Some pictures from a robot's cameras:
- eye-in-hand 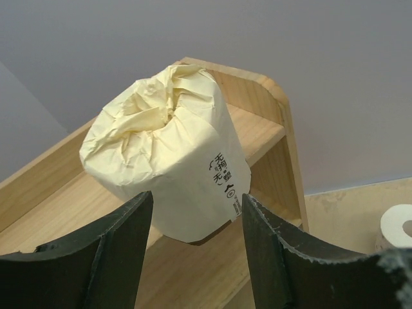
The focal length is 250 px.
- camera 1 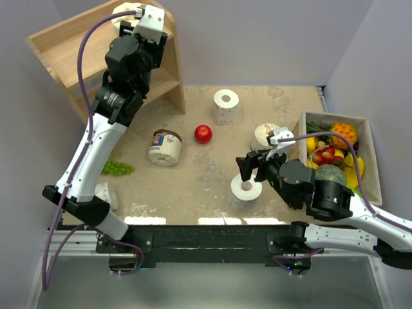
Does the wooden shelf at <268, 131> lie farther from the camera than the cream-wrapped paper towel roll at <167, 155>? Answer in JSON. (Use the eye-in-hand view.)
{"result": true}
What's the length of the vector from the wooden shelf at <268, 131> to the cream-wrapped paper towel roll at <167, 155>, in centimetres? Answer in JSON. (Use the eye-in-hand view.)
{"result_cm": 16.9}
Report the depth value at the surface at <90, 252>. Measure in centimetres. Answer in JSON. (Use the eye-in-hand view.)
{"result_cm": 6.8}
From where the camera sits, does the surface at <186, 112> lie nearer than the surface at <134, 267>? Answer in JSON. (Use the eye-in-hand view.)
{"result": false}
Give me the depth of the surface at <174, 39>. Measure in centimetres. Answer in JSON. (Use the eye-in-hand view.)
{"result_cm": 43.0}
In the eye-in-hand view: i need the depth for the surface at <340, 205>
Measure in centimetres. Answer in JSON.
{"result_cm": 64.1}
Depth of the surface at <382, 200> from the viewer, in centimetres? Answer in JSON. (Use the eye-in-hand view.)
{"result_cm": 61.4}
